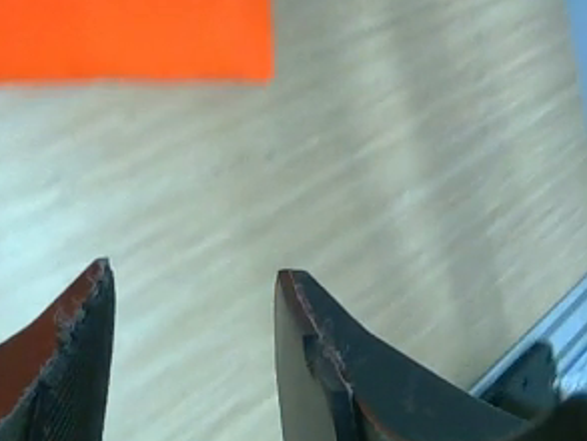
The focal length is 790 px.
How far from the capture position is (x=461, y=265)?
2.055 feet

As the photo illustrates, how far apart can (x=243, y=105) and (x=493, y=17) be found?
278 mm

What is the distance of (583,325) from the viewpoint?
765 mm

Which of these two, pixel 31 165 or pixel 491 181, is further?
pixel 491 181

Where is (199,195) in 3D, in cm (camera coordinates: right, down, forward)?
(-5.4, -1.4, 44.5)

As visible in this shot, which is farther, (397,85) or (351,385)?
(397,85)

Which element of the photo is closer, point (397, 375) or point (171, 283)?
point (397, 375)

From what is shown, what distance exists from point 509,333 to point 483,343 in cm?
3.8

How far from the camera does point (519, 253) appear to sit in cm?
68.6

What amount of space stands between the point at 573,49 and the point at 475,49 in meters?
0.156

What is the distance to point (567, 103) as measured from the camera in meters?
0.733

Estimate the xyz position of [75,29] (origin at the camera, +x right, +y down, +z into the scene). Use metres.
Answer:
(-0.103, -0.091, 0.361)

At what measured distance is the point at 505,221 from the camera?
669 millimetres

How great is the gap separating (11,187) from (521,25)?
18.63 inches

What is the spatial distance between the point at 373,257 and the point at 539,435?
1.683ft

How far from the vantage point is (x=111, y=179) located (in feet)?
1.325

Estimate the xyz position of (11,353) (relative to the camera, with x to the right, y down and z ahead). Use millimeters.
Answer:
(-35, 17, 96)

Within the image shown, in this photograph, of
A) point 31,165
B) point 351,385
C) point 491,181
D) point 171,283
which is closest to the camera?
point 351,385

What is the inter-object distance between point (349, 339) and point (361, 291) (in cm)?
44.5

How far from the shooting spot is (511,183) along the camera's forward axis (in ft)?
2.204

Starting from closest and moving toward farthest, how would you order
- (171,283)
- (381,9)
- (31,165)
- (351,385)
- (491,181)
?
(351,385) < (31,165) < (171,283) < (381,9) < (491,181)

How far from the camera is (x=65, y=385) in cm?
9.1

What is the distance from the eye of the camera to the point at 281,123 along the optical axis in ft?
1.595
